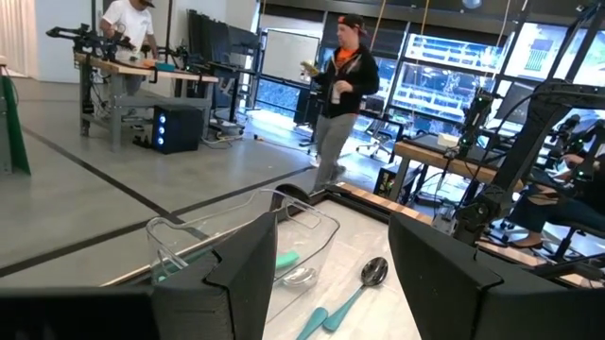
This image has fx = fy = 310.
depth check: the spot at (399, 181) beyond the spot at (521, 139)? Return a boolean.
True

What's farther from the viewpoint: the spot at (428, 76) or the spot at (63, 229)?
The spot at (428, 76).

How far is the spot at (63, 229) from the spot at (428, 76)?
4.36 metres.

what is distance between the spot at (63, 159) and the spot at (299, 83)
3.49 metres.

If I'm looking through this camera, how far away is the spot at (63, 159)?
2.61 metres.

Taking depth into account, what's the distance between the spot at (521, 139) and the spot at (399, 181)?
1.44 metres.

